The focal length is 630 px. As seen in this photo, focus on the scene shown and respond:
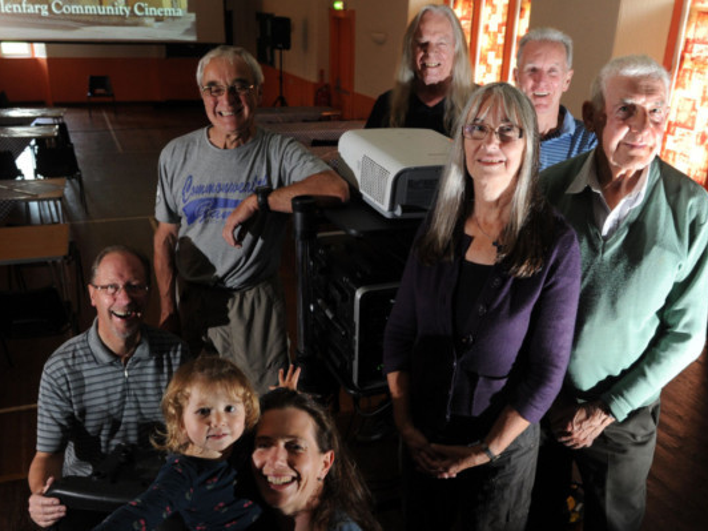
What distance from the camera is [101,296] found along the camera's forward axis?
1.91 m

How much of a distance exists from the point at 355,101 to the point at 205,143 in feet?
27.3

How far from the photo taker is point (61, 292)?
4911 millimetres

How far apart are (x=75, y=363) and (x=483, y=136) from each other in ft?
4.49

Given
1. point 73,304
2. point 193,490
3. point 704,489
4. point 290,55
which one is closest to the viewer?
point 193,490

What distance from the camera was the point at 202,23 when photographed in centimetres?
1252

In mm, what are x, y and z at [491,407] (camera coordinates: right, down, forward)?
(335, 346, 1520)

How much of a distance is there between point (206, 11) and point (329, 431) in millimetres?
12593

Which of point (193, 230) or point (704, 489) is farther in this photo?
point (704, 489)

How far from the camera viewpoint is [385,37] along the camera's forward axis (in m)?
8.98

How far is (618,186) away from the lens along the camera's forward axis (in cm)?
157

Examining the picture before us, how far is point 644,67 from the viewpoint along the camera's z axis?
148 centimetres

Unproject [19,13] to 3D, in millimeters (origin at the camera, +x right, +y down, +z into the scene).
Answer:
(-6005, -4513, 11258)

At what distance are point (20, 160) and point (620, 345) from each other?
9.76 meters

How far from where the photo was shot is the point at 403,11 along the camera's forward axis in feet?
27.4

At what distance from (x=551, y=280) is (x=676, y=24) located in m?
4.24

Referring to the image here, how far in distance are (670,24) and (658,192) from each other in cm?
395

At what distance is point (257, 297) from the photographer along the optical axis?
2320 mm

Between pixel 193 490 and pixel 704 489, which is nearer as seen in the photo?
pixel 193 490

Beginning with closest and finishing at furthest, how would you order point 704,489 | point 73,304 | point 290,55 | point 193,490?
point 193,490, point 704,489, point 73,304, point 290,55

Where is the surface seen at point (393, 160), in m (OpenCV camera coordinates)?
(0.10, -0.27, 1.58)

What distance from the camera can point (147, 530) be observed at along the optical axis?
1.12 m

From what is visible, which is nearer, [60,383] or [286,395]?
[286,395]
